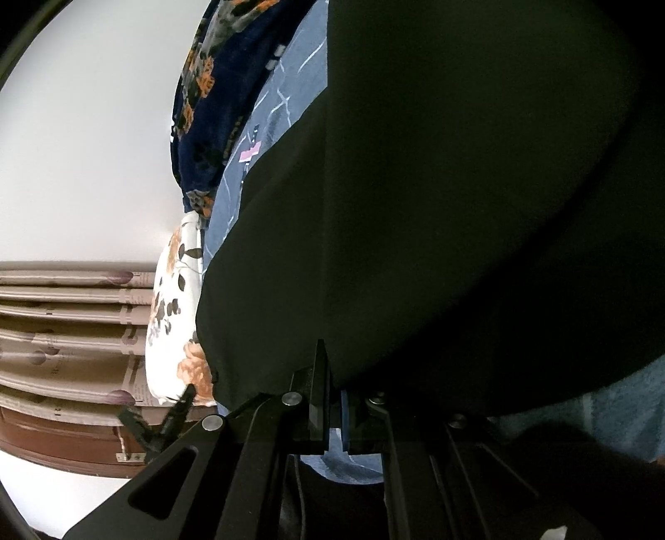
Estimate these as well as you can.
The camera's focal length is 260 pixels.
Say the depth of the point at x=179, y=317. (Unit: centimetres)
62.1 centimetres
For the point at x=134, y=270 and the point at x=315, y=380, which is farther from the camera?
The point at x=134, y=270
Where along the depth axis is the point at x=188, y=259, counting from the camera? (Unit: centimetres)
63.7 centimetres
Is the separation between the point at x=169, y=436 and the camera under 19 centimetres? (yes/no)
No
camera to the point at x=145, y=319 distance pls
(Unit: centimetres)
84.6 centimetres
